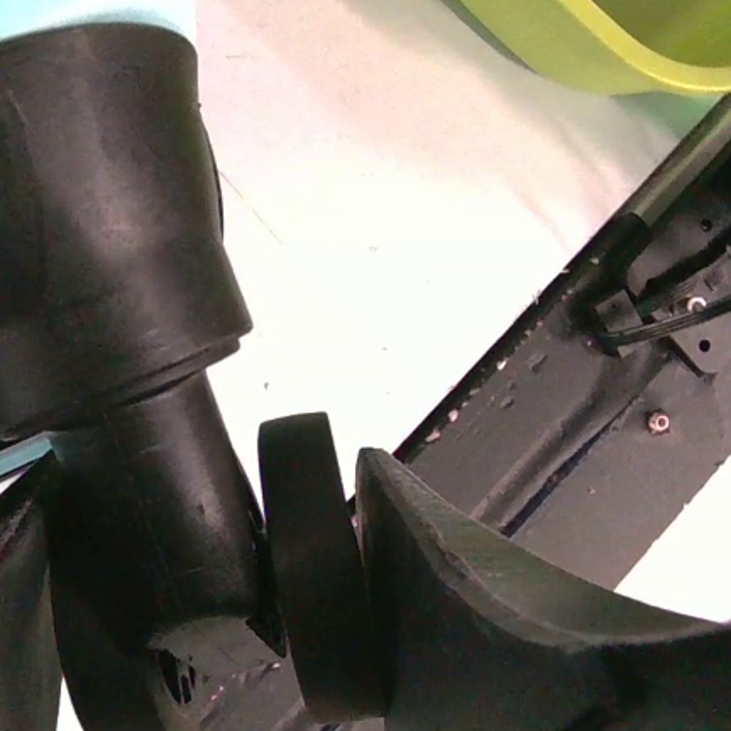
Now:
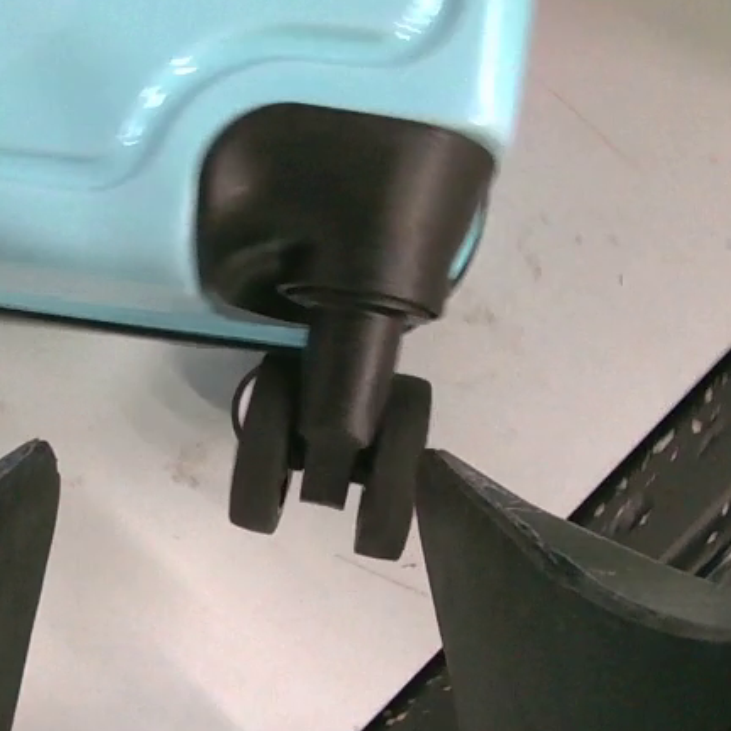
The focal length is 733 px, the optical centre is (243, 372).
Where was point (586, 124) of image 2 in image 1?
[236, 188]
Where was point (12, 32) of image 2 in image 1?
out of view
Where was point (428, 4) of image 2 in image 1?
out of view
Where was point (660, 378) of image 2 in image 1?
hidden
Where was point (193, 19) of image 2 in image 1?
out of view
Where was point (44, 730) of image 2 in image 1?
out of view
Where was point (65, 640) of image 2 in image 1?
out of view
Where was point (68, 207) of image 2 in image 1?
out of view
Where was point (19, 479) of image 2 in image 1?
on the gripper
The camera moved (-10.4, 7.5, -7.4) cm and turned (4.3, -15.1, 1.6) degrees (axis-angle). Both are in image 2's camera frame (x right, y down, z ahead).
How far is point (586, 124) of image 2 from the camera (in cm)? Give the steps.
Match in image 1: (236, 188)
Lens distortion: small
With the camera's turn undone = (236, 188) rotated by (-4.3, 15.1, -1.6) degrees = (427, 238)
Parallax in x = 427 − 586 = -159 px
Pixels from centre = 427 − 243 = 184 px
Depth = (focal length × move right − pixels from centre × move ahead) ÷ parallax = (733 × (-10.4) − 184 × (-7.4)) ÷ (-159) = (-7623.2 − (-1361.6)) ÷ (-159) = -6261.6 ÷ (-159) = 39.4 cm
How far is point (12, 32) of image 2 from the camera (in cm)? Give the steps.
Match in image 1: out of view, so can't triangulate
Depth ≈ 17.8 cm
